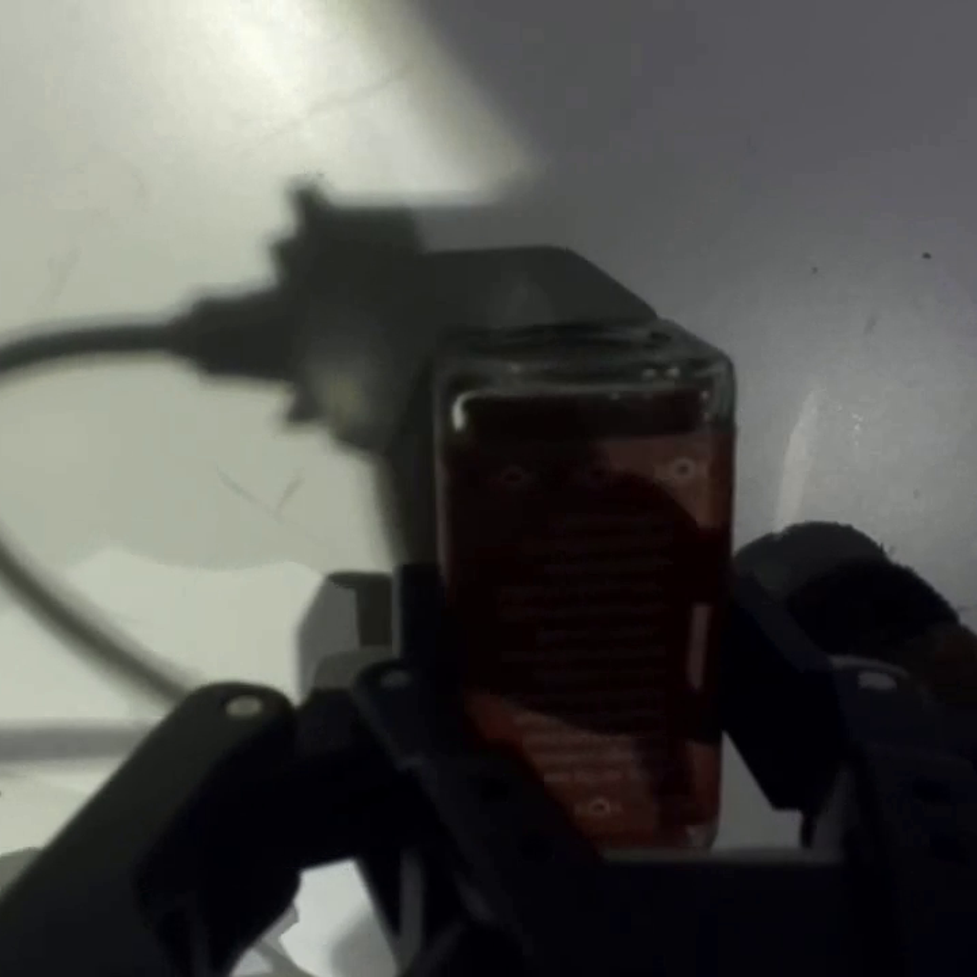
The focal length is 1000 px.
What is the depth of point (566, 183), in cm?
16.7
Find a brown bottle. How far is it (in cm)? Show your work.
Pixel: (582, 409)
Endpoints: (447, 587), (726, 587)
Size in the image = 726 − 447 = 279 px
Actual size ≈ 4.0 cm
Distance = focal length × actual size ÷ size in the image = 1000 × 4.0 ÷ 279 = 14.3 cm
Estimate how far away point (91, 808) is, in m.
0.100
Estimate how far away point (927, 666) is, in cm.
16.0
